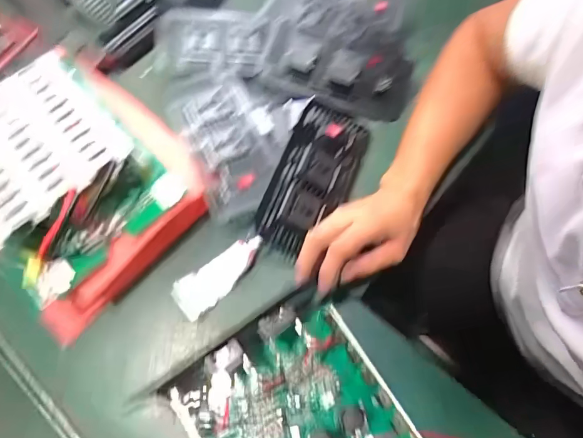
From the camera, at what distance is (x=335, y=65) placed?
47.8cm

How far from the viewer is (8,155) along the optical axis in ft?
1.189

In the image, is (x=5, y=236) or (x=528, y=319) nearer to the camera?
(x=5, y=236)

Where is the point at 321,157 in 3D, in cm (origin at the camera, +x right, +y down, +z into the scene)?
(3.5, -7.2, 44.6)

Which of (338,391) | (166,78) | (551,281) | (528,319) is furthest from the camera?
(166,78)

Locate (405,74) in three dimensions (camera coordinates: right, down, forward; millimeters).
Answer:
(148, -188, 499)

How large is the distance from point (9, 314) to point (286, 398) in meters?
0.372

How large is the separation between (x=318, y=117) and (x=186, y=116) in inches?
6.21

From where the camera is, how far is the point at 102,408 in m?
0.405

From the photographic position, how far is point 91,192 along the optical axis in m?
0.366

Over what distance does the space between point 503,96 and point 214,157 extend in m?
0.340

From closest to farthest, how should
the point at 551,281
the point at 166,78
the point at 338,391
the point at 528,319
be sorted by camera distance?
1. the point at 551,281
2. the point at 338,391
3. the point at 528,319
4. the point at 166,78

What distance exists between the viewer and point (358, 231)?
0.358 metres

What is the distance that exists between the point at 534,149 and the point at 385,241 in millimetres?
149

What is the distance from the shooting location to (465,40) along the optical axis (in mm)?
442

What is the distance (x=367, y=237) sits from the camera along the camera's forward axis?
1.177ft

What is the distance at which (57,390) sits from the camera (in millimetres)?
393

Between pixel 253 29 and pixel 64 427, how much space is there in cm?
50.5

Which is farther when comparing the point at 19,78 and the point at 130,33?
the point at 130,33

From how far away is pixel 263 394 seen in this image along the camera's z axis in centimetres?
37.8

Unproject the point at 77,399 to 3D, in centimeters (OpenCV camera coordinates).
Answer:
(-22.2, 18.7, 39.9)

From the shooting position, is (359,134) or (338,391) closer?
(338,391)

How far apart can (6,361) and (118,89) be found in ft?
1.087
